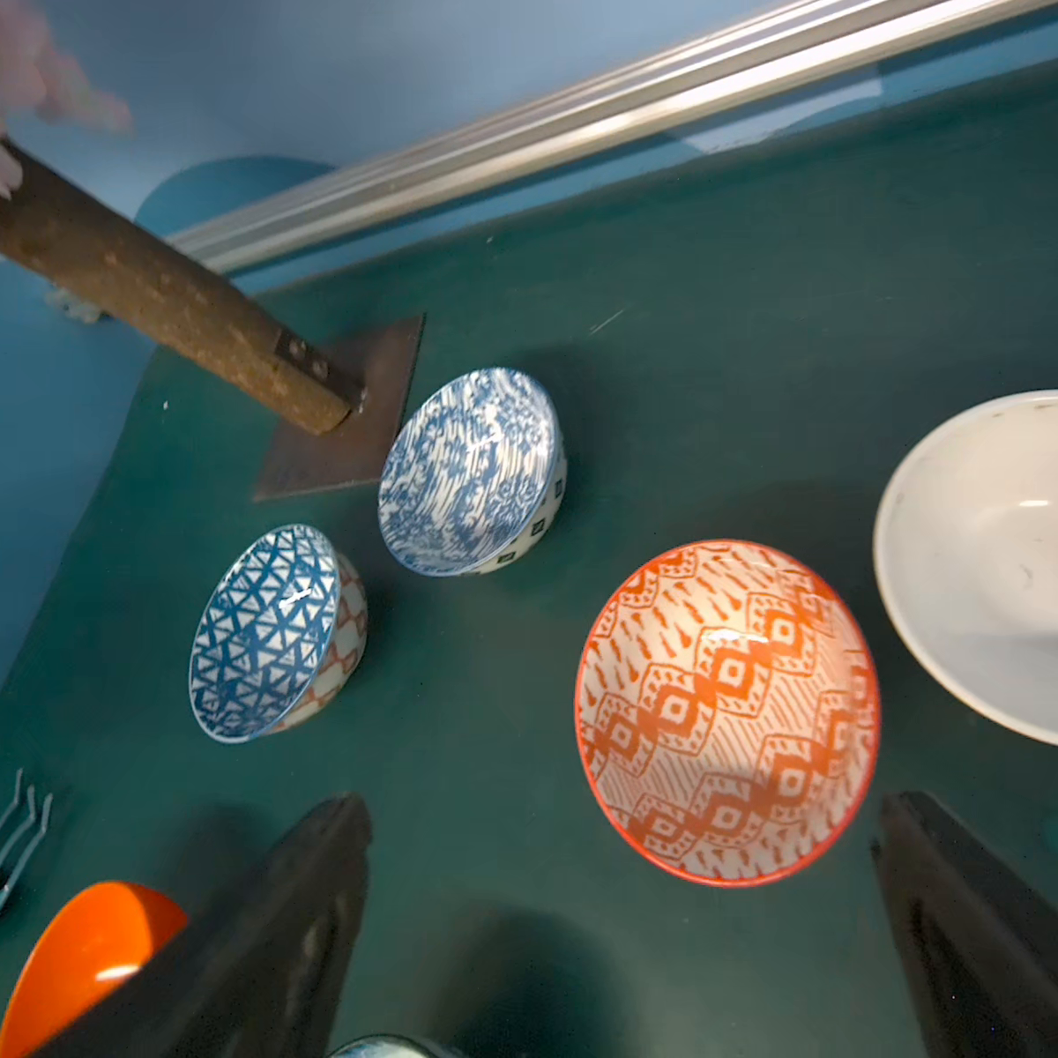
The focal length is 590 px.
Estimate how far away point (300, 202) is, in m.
0.530
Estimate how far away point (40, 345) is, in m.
0.605
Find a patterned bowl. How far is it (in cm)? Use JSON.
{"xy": [725, 685], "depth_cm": 27.3}
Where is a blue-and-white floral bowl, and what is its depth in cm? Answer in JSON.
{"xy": [284, 626], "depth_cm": 38.1}
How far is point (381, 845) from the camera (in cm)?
32.9
